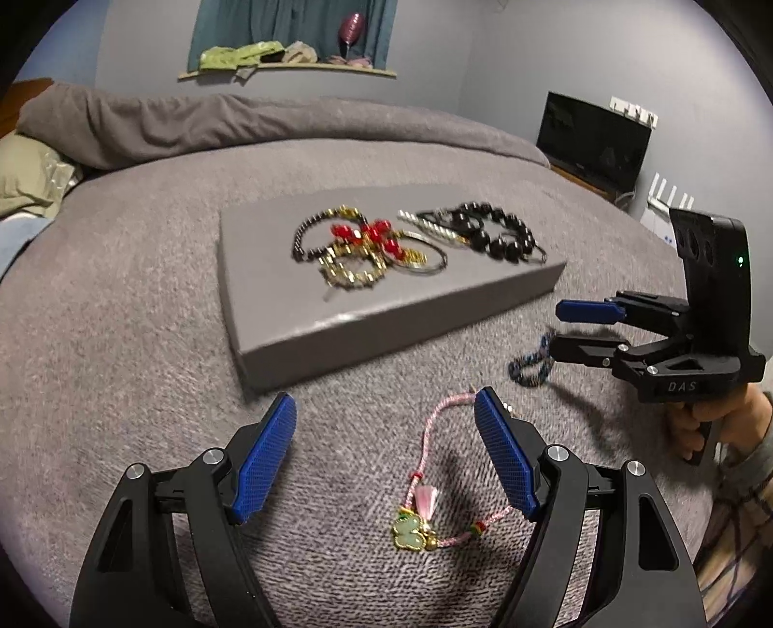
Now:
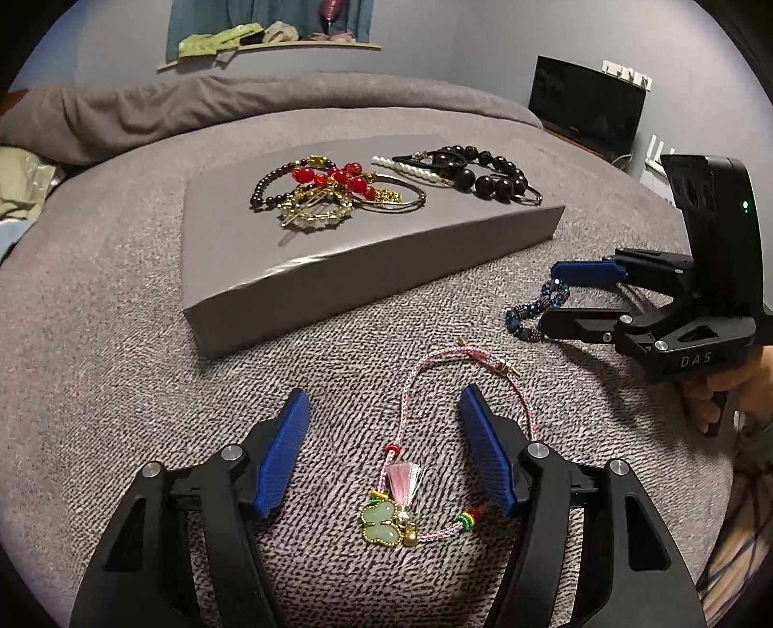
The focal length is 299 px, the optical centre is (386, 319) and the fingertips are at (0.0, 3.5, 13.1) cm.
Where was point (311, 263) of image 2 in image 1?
[353, 319]
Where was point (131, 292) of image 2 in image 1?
[168, 319]
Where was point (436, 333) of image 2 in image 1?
[451, 380]
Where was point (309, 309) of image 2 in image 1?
[346, 356]
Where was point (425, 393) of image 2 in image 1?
[442, 430]
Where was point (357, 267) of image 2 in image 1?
[389, 323]
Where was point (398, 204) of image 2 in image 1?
[424, 265]
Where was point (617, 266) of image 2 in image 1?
[617, 308]
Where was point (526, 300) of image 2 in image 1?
[527, 350]
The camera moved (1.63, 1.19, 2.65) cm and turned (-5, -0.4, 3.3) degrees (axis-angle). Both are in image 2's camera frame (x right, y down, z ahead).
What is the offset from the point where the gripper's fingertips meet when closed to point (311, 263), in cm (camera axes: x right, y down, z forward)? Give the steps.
In image 1: (353, 319)
Lens distortion: small
With the camera's turn undone = (353, 319) rotated by (5, 0.4, -3.3) degrees = (354, 295)
Shift in x = 354 − 311 = 43 px
Pixels from centre = 354 − 386 = -32 px
Depth = (focal length × move right − pixels from centre × move ahead) ÷ shift = (299 × 1.63 − (-32) × 2.65) ÷ 43 = (487.37 − (-84.8)) ÷ 43 = 572.17 ÷ 43 = 13.3 cm
Right of the camera ≈ -3.5 cm
Down from the camera ≈ -2.6 cm
From the fingertips = (right, down, depth) − fingertips = (-3.5, -2.6, 13.3) − (0.0, 3.5, 13.1) = (-3.5, -6.1, 0.2) cm
Between the fingers? no
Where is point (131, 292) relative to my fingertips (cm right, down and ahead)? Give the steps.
In image 1: (168, 319)
Lens distortion: too large to triangulate
Depth by eye ≈ 14.2 cm
Right of the camera ≈ -16.9 cm
Down from the camera ≈ -1.8 cm
From the fingertips = (right, down, depth) − fingertips = (-16.9, -1.8, 14.2) − (0.0, 3.5, 13.1) = (-16.9, -5.3, 1.1) cm
Between the fingers? no
